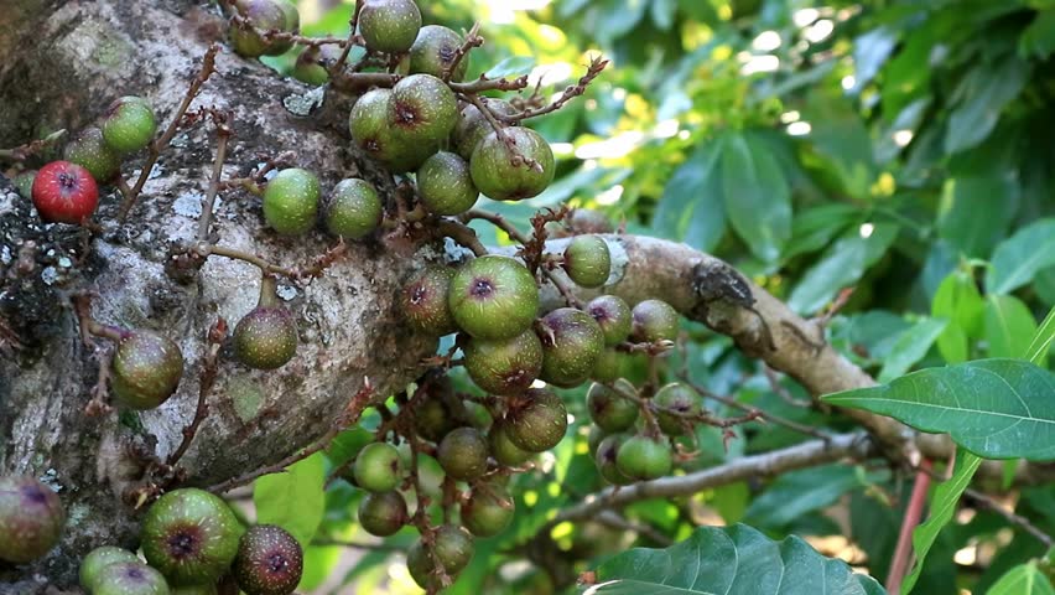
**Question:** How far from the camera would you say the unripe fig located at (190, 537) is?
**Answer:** The unripe fig located at (190, 537) sits about 51.1 centimeters away.

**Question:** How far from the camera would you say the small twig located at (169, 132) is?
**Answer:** The small twig located at (169, 132) sits about 53.8 centimeters away.

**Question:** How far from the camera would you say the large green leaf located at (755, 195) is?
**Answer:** The large green leaf located at (755, 195) sits about 90.1 centimeters away.

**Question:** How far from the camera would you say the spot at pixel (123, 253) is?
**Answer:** The spot at pixel (123, 253) sits about 54.1 centimeters away.

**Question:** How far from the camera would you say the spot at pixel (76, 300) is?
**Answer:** The spot at pixel (76, 300) sits about 51.7 centimeters away.

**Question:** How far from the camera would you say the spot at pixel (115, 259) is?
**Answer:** The spot at pixel (115, 259) sits about 53.9 centimeters away.

